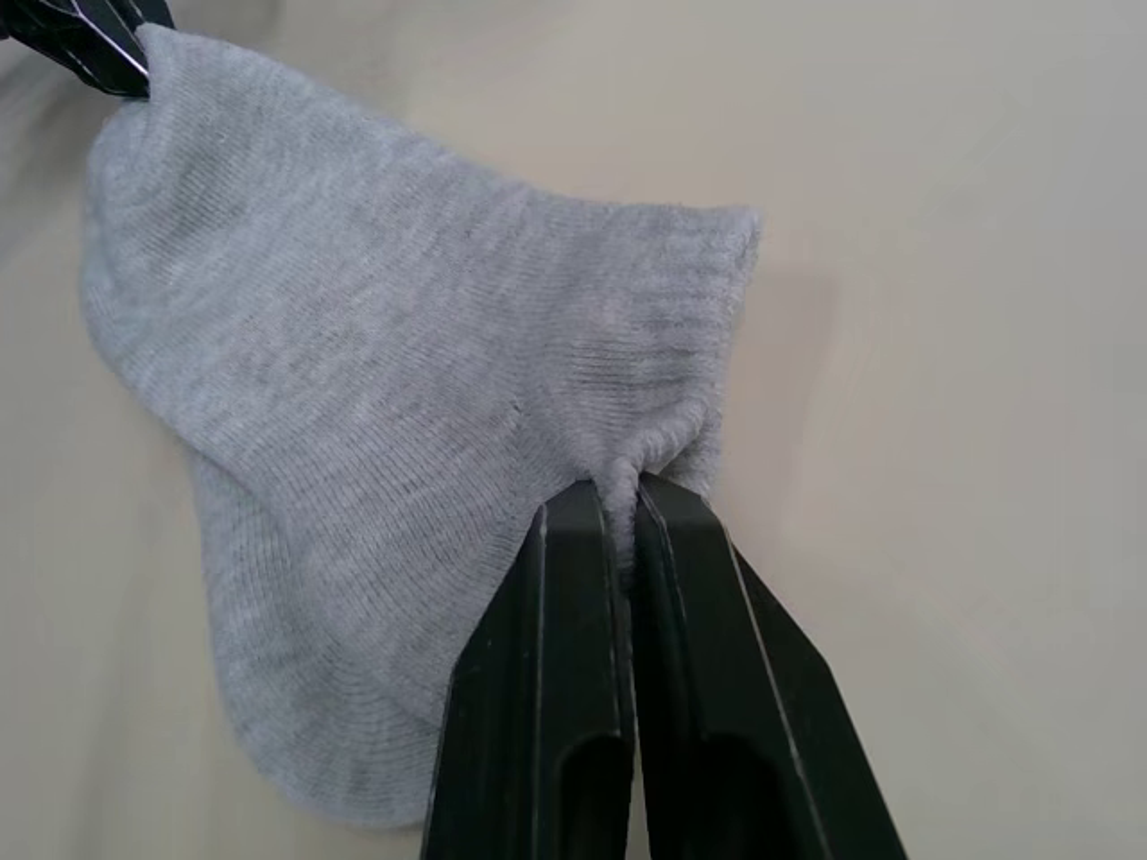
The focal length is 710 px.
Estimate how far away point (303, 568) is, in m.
0.110
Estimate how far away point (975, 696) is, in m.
0.092
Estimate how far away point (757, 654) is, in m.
0.063
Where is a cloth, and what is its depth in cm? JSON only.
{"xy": [391, 341], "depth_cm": 12.5}
